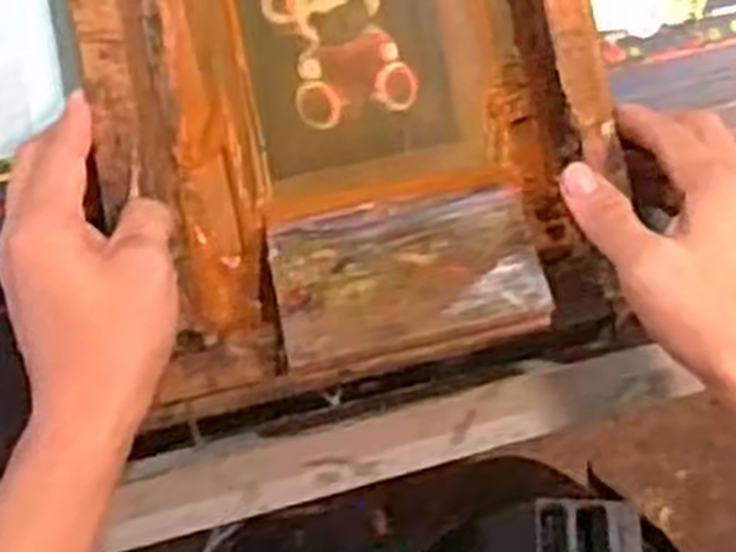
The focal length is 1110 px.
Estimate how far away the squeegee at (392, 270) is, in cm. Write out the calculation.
Opposite edges: (275, 302), (538, 255)
Physical size: about 12.5 cm
Apparent size = sqrt((538 - 275)^2 + (302 - 255)^2) = 267 px
Depth = focal length * physical size / apparent size = 1110 * 12.5 / 267 = 52.0 cm
